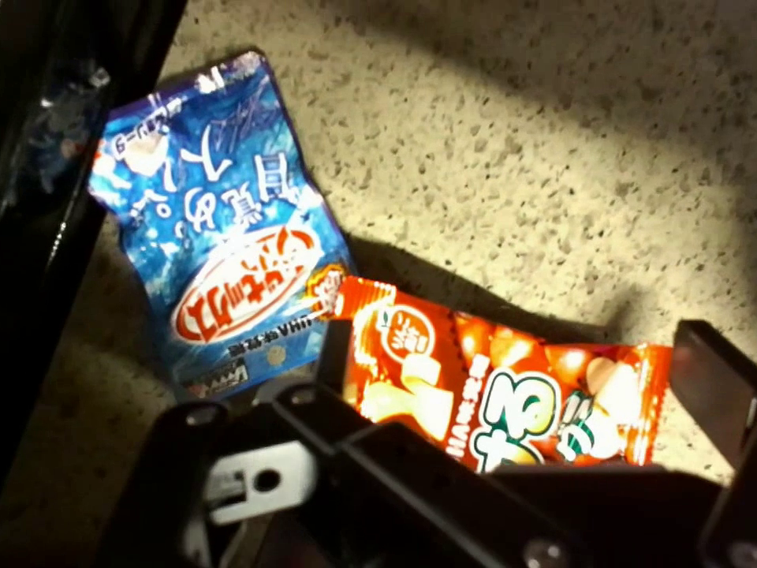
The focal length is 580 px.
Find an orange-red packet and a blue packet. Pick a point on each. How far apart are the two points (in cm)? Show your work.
Orange-red packet: at (511, 399), depth ≈ 22.8 cm
Blue packet: at (234, 247), depth ≈ 22.1 cm
Offset in the image plane ≈ 12.2 cm
Depth offset = 22.8 - 22.1 = 0.7 cm
Total distance = √(offset in the image plane² + depth offset²) = √(12.2² + 0.7²) = 12.2 cm
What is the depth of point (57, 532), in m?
0.254
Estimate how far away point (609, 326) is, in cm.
24.4
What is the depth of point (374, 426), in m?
0.099
